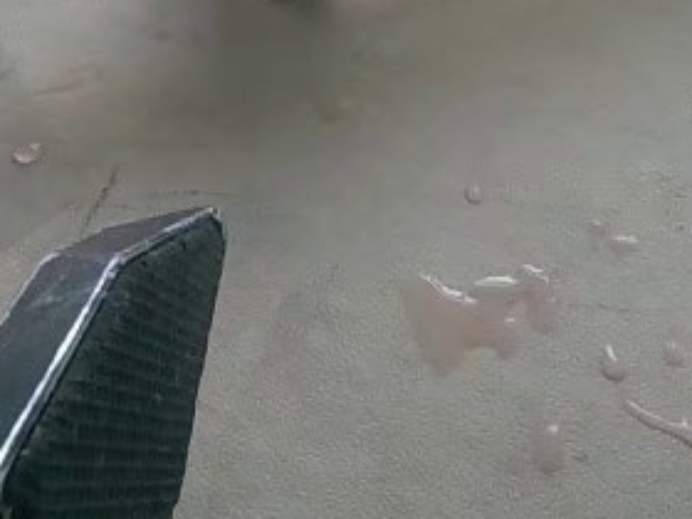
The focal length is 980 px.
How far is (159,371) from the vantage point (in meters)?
0.09

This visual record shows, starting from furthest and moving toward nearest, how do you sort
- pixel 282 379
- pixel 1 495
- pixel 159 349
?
1. pixel 282 379
2. pixel 159 349
3. pixel 1 495

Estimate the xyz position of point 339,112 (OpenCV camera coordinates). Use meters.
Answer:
(-0.001, -0.022, 0.144)

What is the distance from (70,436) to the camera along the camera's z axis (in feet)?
0.23

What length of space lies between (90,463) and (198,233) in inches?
1.17

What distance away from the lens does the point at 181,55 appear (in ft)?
0.50

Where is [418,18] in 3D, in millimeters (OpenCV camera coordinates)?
(12, -38, 154)

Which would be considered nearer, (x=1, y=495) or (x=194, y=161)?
(x=1, y=495)

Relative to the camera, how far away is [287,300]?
127 mm

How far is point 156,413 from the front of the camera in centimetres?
8.5

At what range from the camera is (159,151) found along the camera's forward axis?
142 mm

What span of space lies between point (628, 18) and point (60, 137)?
0.288 ft

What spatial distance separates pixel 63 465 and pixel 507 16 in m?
0.11

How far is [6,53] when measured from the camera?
0.15 metres

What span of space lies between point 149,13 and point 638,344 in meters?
0.09

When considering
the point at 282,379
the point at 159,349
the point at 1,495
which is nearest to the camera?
the point at 1,495

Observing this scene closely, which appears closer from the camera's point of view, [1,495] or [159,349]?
[1,495]

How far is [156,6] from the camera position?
15.9 cm

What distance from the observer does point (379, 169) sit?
137 millimetres

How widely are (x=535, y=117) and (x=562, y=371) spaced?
4.1cm

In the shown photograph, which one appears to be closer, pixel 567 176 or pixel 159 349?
pixel 159 349

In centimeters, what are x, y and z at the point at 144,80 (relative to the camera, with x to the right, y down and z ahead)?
(-3.0, -2.7, 15.0)

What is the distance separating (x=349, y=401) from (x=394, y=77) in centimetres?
5.3
